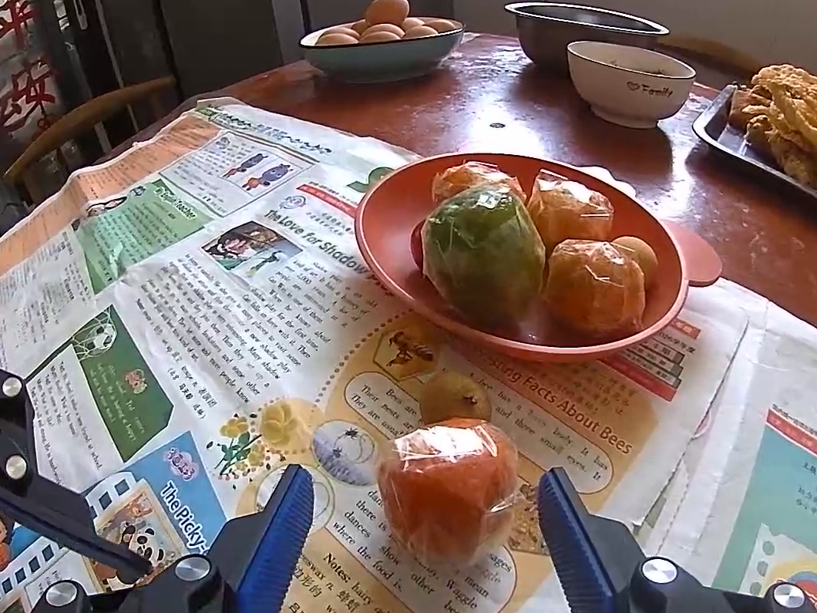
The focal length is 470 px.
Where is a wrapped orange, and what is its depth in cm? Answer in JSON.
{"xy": [448, 499], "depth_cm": 11.5}
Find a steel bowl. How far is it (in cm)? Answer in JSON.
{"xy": [585, 28], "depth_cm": 35.7}
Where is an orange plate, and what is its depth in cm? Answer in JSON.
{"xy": [368, 220], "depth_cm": 21.5}
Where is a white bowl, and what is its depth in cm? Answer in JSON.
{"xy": [630, 83], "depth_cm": 29.2}
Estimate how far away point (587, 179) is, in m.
0.229
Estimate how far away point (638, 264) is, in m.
0.181
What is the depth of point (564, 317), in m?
0.172
